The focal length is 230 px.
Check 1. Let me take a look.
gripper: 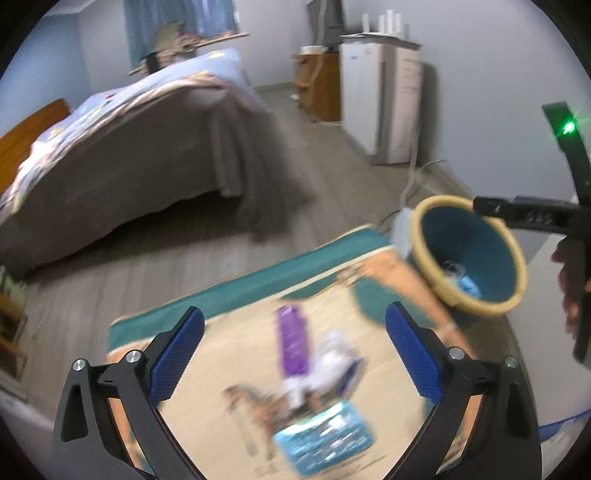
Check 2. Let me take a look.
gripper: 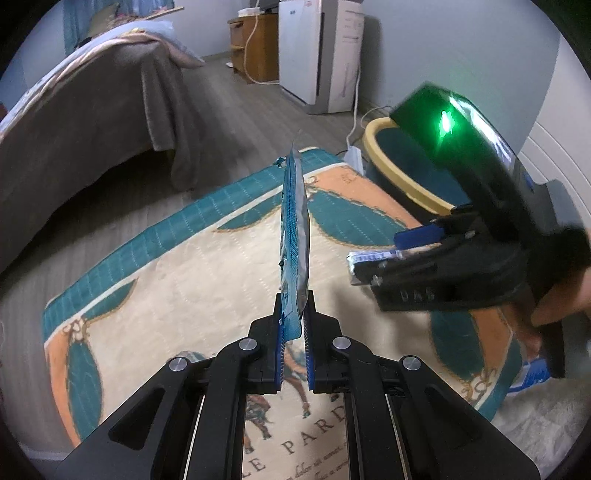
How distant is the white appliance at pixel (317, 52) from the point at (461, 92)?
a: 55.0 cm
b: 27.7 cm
a
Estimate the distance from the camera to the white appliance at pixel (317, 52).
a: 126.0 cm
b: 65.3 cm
b
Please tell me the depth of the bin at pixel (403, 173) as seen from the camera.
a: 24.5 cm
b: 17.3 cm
a
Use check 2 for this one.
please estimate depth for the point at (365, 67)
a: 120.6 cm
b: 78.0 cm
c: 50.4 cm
b
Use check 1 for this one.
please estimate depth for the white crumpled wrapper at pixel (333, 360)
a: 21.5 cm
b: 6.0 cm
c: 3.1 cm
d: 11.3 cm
a
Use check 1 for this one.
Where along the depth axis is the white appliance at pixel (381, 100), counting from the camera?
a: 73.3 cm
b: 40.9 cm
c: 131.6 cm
a
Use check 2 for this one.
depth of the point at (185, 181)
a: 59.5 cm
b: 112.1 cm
a
